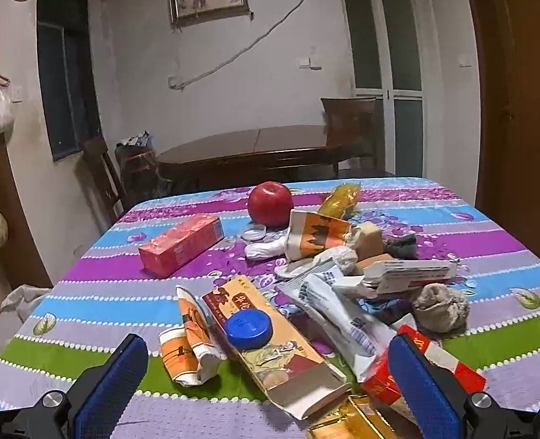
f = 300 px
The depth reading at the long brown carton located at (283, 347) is 231 mm.
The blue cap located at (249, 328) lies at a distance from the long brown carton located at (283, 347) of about 33 mm.
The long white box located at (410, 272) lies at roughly 243 mm from the camera.
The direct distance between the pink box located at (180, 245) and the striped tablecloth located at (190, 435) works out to 279 mm.
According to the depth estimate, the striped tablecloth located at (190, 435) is 179 mm from the camera.
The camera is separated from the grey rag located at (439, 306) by 238 mm.
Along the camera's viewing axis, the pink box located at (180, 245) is 418 mm out.
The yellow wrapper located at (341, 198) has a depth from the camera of 510 mm.
